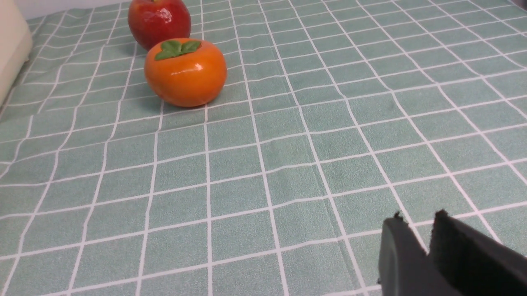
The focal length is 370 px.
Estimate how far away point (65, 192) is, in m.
0.33
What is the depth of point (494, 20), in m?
0.47
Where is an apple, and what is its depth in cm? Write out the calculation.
Location: (159, 21)
Opposite edges: (129, 25), (191, 25)
Size in the image = 191 − 129 = 62 px
Actual size ≈ 7.7 cm
Depth = focal length × actual size / size in the image = 370 × 7.7 / 62 = 46.0 cm
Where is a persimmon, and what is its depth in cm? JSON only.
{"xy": [185, 72], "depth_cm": 36.5}
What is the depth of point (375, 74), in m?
0.41
